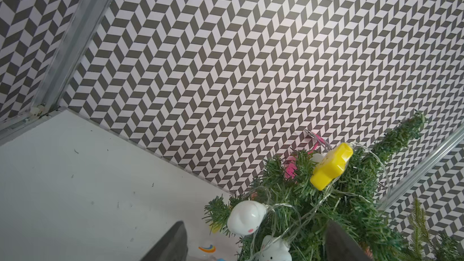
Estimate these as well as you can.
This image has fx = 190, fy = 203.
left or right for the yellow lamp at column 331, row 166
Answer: right
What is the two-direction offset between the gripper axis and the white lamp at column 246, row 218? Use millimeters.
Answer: right: 9mm, down: 86mm
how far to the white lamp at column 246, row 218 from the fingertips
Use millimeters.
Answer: 107mm
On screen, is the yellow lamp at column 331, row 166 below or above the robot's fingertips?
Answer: above
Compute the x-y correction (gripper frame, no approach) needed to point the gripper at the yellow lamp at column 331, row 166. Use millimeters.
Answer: right: 99mm, down: 51mm
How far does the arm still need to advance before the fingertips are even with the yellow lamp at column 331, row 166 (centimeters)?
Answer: 9.3cm
